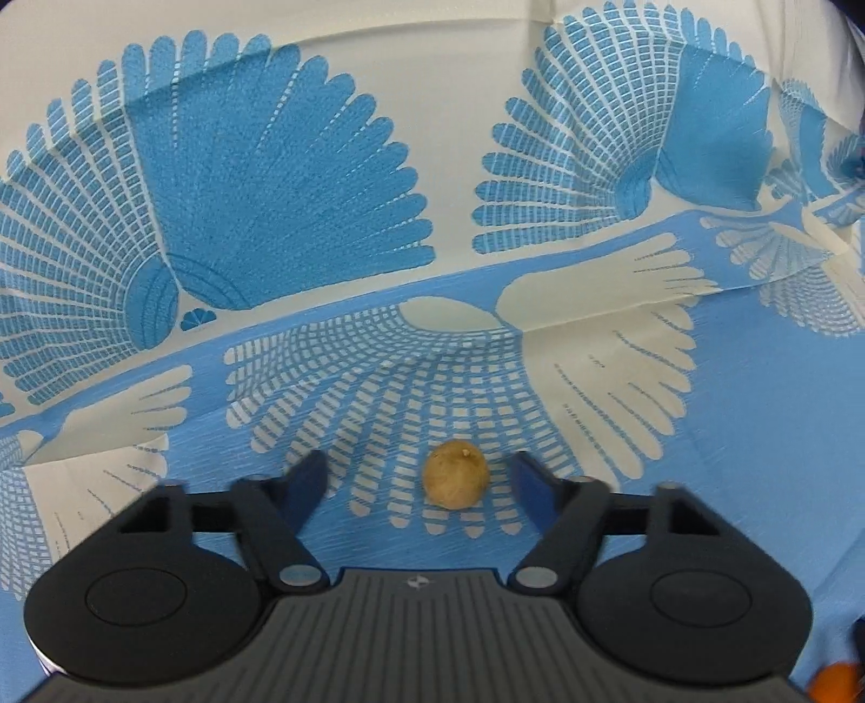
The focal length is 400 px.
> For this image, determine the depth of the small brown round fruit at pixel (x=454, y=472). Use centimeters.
roughly 13.7 cm
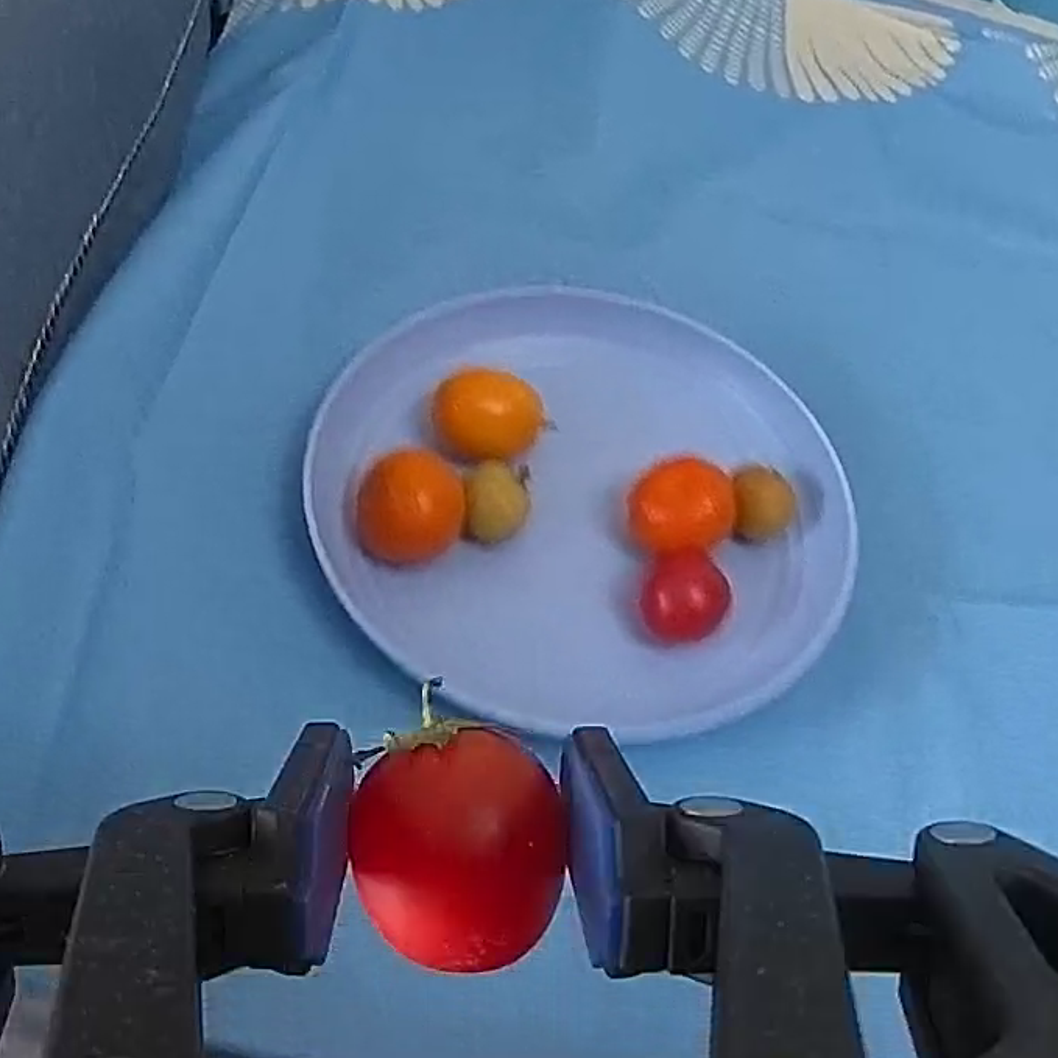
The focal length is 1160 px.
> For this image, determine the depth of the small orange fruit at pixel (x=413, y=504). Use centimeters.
roughly 36.8 cm
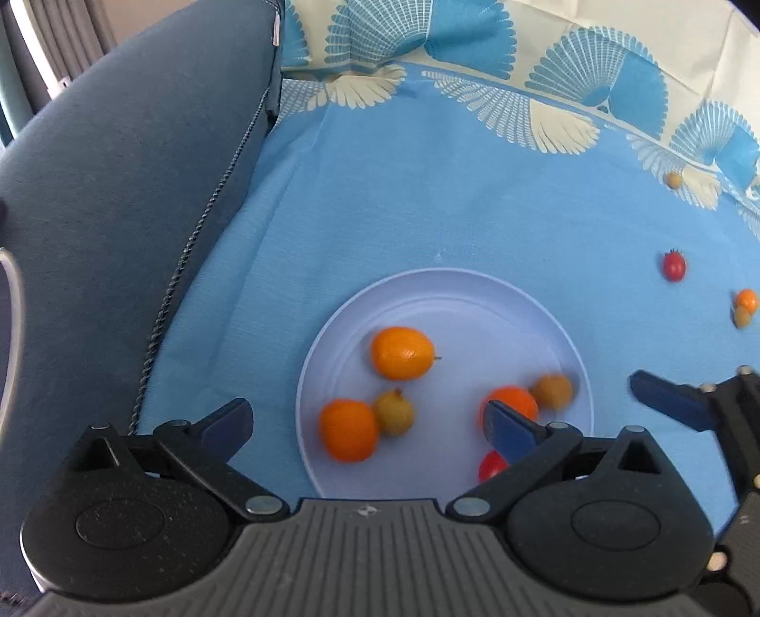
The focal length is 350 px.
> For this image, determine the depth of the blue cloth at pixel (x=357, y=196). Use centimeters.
roughly 29.1 cm
